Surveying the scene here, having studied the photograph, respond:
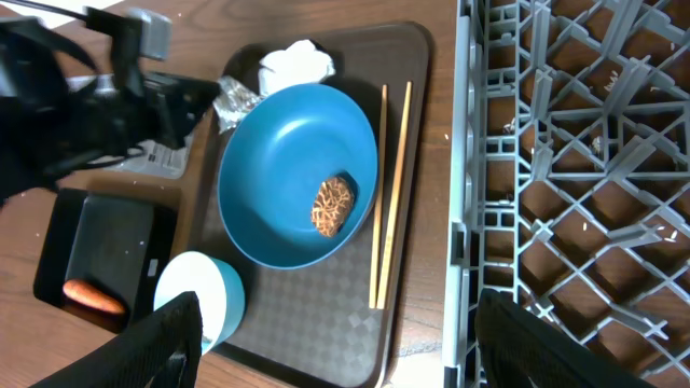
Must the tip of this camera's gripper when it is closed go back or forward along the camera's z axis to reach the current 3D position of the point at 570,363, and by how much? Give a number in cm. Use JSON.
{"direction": "back", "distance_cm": 3.2}

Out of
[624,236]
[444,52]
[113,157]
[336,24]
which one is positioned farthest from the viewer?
[336,24]

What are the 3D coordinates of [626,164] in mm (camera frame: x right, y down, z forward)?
(196, -19, 238)

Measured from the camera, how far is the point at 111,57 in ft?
1.075

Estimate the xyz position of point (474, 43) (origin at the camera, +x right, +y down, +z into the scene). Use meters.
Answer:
(0.110, -0.123, 0.288)

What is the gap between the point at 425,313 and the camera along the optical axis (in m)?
0.335

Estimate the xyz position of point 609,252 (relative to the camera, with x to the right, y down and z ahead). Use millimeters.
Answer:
(214, 48, 277)

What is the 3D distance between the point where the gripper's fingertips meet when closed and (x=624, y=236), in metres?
0.249

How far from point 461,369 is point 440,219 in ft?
0.467

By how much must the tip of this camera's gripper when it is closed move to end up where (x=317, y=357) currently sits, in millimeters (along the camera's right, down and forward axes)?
(-26, 142, 278)

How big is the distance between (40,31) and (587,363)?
374 millimetres

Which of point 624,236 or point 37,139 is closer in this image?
point 624,236

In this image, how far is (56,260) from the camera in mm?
598

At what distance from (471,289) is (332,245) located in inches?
5.53

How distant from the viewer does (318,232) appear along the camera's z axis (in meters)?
0.399

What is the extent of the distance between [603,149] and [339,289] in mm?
274

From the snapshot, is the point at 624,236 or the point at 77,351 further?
the point at 77,351

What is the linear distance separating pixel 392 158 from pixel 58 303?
603 millimetres

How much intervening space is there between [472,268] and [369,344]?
0.132 metres

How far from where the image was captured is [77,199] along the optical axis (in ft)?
2.034

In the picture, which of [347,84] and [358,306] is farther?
[347,84]

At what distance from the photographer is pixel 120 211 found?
0.576 m

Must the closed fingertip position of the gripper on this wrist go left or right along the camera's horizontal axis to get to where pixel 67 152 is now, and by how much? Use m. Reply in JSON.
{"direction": "left", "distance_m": 0.232}

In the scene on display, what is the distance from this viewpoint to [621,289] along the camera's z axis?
270mm

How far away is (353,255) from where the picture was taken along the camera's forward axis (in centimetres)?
37.7

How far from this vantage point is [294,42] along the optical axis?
17.72 inches

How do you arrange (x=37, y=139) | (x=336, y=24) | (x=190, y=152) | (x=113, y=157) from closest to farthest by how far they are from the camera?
(x=37, y=139)
(x=113, y=157)
(x=336, y=24)
(x=190, y=152)
